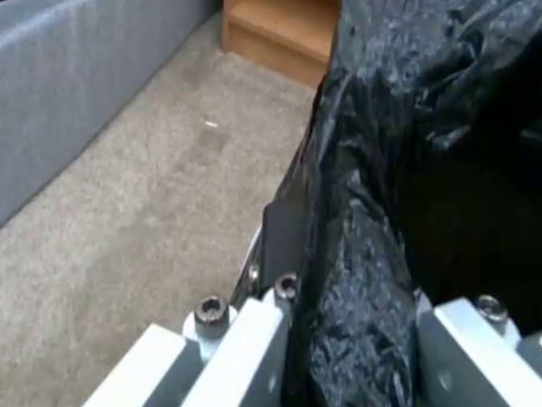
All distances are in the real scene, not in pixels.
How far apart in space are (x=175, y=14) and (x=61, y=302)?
0.453 metres

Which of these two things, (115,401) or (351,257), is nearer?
(115,401)

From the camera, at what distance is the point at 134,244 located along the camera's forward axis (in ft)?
1.711

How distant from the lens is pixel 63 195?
54.5 cm

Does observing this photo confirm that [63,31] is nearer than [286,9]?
Yes

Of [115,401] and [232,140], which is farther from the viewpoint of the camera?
[232,140]

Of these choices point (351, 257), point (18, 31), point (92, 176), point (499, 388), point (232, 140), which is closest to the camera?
point (499, 388)

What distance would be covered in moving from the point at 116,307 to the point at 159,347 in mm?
423

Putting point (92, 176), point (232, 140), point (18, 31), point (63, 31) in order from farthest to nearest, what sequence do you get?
point (232, 140) → point (92, 176) → point (63, 31) → point (18, 31)

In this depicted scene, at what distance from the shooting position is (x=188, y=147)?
641 mm

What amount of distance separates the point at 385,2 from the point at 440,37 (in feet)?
0.065

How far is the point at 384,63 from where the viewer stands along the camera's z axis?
110 mm

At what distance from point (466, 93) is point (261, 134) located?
1.949ft

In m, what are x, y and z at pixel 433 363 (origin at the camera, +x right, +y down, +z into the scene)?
(0.036, 0.026, 0.086)

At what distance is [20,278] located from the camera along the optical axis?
46.8cm

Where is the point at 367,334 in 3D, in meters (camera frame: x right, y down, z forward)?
(0.022, 0.022, 0.087)

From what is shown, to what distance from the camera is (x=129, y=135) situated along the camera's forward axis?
24.96 inches

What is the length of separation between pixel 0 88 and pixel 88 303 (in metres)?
0.203

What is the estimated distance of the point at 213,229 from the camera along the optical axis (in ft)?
1.824

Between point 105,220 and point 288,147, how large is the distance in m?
0.306

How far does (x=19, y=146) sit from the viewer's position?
1.588 feet

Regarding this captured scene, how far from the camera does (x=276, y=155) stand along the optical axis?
66.5cm

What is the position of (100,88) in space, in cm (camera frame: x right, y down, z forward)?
(-25.2, -12.8, 58.7)
